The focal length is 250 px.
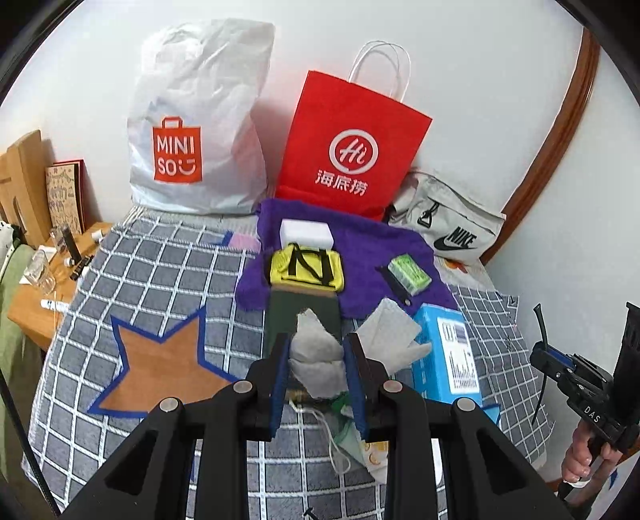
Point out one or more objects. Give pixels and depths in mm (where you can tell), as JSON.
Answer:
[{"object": "wooden side table", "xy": [36, 304]}, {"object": "red paper bag", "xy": [352, 148], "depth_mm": 373}, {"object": "checked bed cover", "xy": [160, 280], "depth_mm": 285}, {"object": "white Miniso bag", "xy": [196, 132], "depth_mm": 250}, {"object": "blue box", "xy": [448, 352], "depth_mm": 283}, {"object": "purple towel", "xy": [360, 248], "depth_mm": 456}]

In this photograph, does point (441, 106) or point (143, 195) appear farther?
point (441, 106)

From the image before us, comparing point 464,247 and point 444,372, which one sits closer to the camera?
point 444,372

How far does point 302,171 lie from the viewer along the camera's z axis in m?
0.409

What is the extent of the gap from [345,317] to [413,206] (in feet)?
1.015

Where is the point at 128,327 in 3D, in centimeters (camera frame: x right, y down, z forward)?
(-22.2, 5.8, 22.5)

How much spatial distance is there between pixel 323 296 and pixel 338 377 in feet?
0.545

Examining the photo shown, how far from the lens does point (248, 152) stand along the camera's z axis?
0.328m

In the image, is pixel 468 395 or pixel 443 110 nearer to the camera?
pixel 468 395

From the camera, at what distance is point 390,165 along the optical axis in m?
0.399

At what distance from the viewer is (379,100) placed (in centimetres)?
30.8

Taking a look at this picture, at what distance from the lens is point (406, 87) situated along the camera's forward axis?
0.374 meters

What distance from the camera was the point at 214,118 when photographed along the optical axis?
0.245 meters

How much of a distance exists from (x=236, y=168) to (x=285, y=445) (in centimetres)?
36.0

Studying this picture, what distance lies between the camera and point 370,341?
12.6 centimetres

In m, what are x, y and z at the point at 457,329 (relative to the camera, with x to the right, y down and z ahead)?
(0.208, 0.075, 0.315)

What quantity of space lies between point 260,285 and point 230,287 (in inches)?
2.09

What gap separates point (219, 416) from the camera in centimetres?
6.0
